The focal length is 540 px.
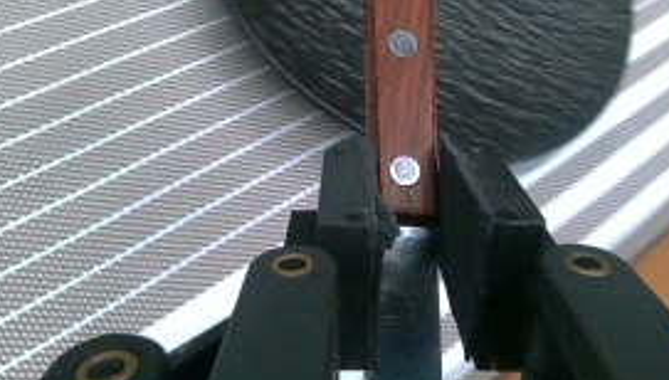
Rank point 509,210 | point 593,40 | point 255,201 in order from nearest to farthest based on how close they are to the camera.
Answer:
point 509,210 → point 255,201 → point 593,40

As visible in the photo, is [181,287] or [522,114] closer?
[181,287]

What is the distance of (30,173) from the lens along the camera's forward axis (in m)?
0.179

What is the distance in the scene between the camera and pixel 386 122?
10.3 centimetres

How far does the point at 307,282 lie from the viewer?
0.069 meters

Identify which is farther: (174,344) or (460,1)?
(460,1)

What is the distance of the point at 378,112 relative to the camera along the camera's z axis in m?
0.103

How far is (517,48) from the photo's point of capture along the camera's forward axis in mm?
241

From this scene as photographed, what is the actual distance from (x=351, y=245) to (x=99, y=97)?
15.1cm

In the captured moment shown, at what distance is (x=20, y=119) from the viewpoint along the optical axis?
0.182 m

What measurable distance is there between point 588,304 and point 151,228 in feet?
0.506

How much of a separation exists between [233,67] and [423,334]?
0.487 feet

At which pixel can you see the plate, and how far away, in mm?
[531, 1], 252 mm

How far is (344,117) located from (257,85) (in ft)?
0.136

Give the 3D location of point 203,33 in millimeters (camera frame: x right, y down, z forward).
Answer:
(-51, -62, 210)

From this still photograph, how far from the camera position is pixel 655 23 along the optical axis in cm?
29.2

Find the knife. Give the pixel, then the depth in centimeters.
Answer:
(401, 28), 10.7 centimeters

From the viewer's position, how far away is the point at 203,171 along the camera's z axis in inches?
7.73

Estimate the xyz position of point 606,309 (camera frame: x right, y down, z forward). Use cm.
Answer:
(3.2, 1.4, 6.3)
